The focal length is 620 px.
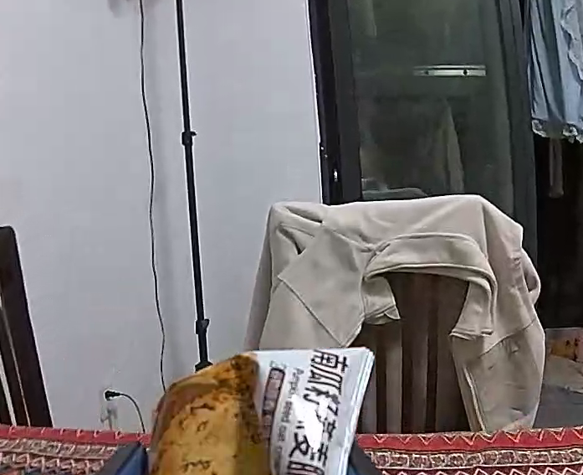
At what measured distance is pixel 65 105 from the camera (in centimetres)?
144.9

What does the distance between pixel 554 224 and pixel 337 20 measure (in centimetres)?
170.6

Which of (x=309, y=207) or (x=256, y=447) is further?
(x=309, y=207)

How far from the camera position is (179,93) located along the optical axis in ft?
5.905

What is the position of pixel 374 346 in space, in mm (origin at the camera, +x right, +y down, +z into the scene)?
(159, 205, 1169)

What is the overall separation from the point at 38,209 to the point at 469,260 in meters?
0.913

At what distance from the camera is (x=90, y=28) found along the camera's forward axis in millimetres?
1594

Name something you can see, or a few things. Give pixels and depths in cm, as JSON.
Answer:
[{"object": "jacket chair", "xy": [406, 282], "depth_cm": 115.3}]

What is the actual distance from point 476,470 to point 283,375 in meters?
0.479

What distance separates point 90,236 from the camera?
1515 millimetres

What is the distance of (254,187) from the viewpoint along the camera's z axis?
184.8cm

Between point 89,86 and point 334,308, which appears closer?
point 334,308

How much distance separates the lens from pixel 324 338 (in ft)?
3.699

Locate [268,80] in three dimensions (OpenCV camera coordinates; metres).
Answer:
(-0.065, -0.476, 1.840)

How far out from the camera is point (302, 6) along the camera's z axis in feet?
6.014

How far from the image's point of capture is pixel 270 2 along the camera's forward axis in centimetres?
183.0

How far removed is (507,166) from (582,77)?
723 mm

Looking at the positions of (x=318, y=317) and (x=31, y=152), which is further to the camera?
(x=31, y=152)
